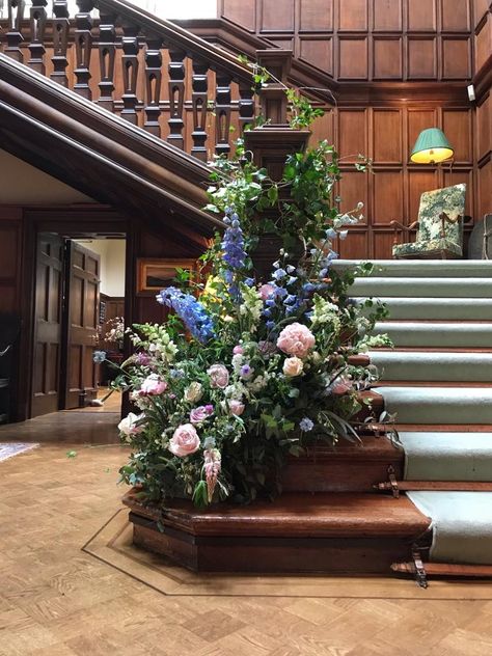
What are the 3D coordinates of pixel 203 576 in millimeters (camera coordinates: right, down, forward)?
(-110, 651, 1388)

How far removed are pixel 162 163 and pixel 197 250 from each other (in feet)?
4.30

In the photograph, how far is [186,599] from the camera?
1.25 meters

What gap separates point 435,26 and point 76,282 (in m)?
4.69

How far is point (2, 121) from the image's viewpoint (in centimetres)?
313

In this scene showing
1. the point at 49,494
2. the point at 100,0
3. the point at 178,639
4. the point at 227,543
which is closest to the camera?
the point at 178,639

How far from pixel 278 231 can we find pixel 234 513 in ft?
3.03

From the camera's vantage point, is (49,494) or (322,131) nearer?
(49,494)

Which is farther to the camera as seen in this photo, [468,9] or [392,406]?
[468,9]

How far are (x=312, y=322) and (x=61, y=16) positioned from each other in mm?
2749

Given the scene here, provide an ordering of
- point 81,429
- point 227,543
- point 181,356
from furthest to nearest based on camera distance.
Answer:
point 81,429, point 181,356, point 227,543

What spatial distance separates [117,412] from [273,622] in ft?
14.4

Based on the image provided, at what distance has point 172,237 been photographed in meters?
4.26

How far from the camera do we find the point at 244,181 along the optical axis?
69.3 inches

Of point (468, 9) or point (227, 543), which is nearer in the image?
point (227, 543)

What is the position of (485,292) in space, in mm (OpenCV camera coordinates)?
(1363, -204, 3020)

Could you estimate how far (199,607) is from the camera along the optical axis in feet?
3.99

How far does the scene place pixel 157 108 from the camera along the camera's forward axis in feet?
10.1

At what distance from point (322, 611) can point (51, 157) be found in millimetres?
3213

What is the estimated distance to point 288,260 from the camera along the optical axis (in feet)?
5.97

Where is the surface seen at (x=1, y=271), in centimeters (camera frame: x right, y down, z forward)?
(-214, -50, 464)

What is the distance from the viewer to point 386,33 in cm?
571

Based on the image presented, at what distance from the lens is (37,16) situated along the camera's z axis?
322cm
